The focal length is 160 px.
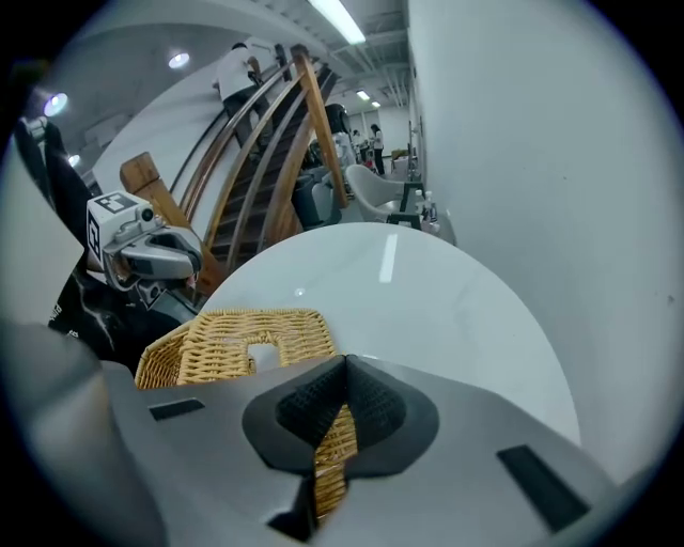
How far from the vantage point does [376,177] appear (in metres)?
0.886

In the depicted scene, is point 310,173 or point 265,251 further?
point 310,173

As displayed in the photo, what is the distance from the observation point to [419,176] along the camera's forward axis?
288.5 centimetres

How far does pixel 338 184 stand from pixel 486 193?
2.258 metres

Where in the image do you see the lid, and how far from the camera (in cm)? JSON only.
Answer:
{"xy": [247, 337], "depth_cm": 12.4}

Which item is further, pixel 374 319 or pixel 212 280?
pixel 212 280

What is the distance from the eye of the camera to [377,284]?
231 mm

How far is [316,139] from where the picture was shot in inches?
73.90

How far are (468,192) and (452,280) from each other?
0.604 meters

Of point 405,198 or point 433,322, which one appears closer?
point 433,322

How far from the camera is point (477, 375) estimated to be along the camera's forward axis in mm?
116

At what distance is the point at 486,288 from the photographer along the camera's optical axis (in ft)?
0.571

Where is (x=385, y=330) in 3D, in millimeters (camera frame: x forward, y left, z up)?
(180, -47, -64)

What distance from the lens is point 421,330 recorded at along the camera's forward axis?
0.168 m

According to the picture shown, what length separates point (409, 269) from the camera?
0.236 meters

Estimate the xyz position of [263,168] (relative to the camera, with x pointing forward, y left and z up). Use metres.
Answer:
(1.080, 0.650, 0.866)

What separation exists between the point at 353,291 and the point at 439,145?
4.790ft

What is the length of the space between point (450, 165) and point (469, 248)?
0.605 meters
